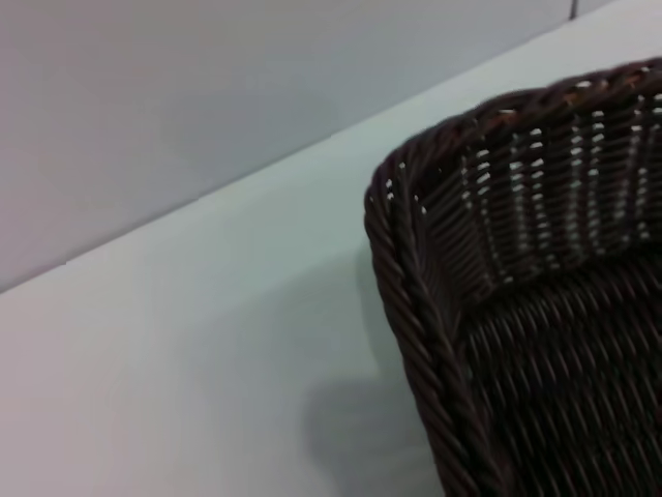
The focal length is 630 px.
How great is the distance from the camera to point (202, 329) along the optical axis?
0.451 meters

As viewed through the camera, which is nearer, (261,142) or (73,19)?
(73,19)

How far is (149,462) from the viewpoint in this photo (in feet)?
1.336

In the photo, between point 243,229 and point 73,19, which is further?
point 243,229

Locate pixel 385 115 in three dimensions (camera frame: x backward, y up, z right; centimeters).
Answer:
(-51.3, 11.1, 5.0)

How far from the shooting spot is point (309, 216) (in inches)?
18.98

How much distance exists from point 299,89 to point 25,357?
0.922ft

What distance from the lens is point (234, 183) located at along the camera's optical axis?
0.509m

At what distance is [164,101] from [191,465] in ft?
0.767

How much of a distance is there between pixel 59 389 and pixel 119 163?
0.165 m

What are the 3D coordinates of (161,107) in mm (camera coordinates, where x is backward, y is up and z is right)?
(-414, 94, -106)

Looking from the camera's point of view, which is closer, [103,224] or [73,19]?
[73,19]

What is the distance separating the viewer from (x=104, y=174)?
441 mm

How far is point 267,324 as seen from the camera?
444 millimetres

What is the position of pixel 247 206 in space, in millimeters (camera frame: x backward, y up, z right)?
(-499, 35, -61)

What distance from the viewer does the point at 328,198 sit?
19.18 inches

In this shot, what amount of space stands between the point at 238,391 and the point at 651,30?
419mm

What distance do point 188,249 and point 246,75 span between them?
14.4 centimetres

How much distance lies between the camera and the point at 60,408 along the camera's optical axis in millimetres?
440

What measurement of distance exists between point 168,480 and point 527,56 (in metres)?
0.414

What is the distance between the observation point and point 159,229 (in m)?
0.503
